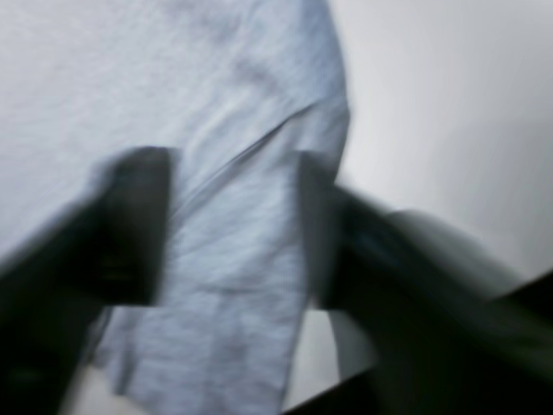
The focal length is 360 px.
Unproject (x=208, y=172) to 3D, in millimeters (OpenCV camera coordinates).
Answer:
(-41, -20, 210)

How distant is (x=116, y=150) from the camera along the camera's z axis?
23.7 centimetres

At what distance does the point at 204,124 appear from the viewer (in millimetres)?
213

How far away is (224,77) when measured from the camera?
0.684 ft

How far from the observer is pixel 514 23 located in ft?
0.54

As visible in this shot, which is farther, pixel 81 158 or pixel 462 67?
pixel 81 158

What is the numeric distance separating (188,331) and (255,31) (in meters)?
0.18

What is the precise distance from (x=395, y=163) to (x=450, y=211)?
3.2cm

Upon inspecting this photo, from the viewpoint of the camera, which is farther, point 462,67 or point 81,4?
point 81,4

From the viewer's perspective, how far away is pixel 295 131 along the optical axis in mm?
195

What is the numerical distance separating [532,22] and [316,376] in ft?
0.60

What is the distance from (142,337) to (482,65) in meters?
0.23

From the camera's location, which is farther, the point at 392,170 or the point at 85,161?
the point at 85,161

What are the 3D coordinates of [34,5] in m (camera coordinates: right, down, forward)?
(-0.196, -0.164, 0.269)

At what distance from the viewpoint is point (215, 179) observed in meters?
0.21

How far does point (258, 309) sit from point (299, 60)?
0.14 m

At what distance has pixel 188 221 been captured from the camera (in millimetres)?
215

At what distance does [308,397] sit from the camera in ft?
0.63

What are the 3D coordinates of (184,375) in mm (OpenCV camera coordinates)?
(-56, 102, 215)

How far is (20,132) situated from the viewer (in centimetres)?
27.6

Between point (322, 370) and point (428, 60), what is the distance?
0.517 feet
